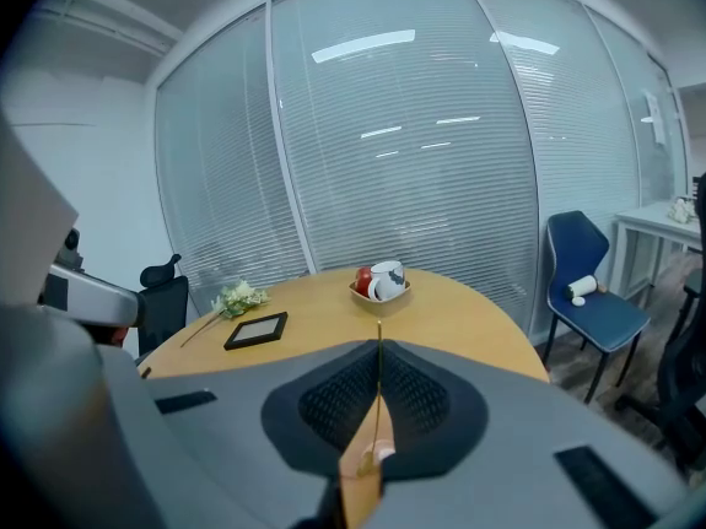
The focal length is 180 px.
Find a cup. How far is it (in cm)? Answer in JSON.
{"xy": [388, 282], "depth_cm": 39.9}
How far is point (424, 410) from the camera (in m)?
0.060
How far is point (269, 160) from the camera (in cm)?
73.0
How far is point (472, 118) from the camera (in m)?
0.625
